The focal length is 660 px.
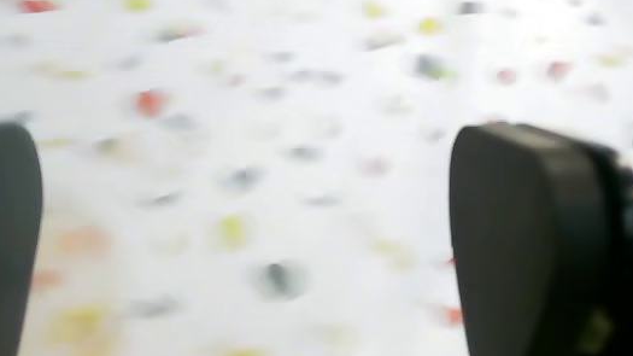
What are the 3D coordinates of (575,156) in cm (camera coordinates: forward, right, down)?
(7.9, 3.0, -0.2)

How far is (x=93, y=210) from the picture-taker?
8.55 inches

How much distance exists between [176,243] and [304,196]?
0.161 feet

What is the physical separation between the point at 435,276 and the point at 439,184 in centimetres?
3.8

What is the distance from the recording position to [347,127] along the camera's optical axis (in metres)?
0.26

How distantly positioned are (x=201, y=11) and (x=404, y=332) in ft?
0.50

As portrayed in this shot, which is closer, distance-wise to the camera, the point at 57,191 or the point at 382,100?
the point at 57,191

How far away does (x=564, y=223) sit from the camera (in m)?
0.07

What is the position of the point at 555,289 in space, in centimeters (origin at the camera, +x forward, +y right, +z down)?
(7.6, 2.7, 1.3)

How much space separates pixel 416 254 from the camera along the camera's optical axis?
0.23m

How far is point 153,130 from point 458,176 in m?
0.16

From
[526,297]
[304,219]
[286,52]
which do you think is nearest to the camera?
[526,297]

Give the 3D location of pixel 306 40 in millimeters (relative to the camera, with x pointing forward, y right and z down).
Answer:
(275, -5, -57)

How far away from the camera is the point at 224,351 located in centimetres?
20.0

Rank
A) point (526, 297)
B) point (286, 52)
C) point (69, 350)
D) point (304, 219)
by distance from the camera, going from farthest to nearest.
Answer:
point (286, 52)
point (304, 219)
point (69, 350)
point (526, 297)

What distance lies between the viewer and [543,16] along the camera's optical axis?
306 mm

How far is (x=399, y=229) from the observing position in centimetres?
23.6

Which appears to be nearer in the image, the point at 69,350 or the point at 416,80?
the point at 69,350

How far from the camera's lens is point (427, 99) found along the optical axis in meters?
0.27

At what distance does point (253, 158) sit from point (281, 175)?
0.01m

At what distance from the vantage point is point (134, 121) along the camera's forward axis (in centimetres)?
23.9

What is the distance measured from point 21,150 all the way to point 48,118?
146 millimetres

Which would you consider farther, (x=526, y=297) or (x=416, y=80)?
(x=416, y=80)
